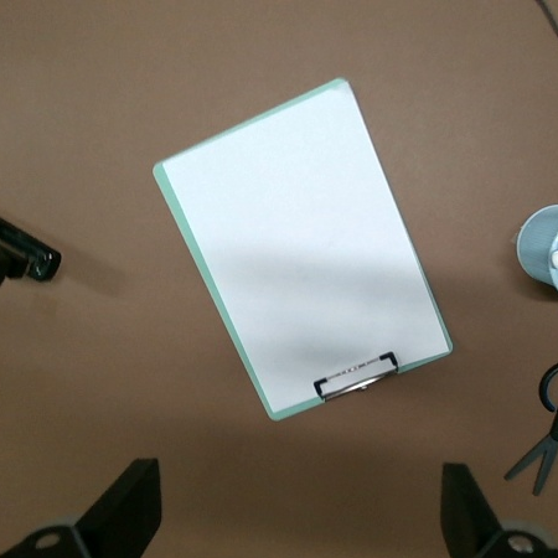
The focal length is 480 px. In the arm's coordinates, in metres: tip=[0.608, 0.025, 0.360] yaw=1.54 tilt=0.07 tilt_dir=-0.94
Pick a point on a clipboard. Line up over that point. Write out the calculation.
Clipboard: pixel (300, 249)
Where the gripper would land: (342, 300)
Offset right in the image ≈ -0.044 m
Offset up in the image ≈ 0.056 m
Image right, in the arm's axes = (cos(yaw), sin(yaw)) = (cos(1.54), sin(1.54)) = (0.031, 1.000)
Image up, in the arm's axes = (-sin(yaw), cos(yaw)) = (-1.000, 0.031)
Move = offset right × image right + offset up × image up = -0.044 × (0.031, 1.000) + 0.056 × (-1.000, 0.031) = (-0.057, -0.042) m
Target = tip + move = (0.608, 0.025) + (-0.057, -0.042) = (0.551, -0.017) m
Distance to move = √((-0.057)² + (-0.042)²) = 0.071 m
Already lined up (within 0.02 m)? 0.071 ≥ 0.02, so no
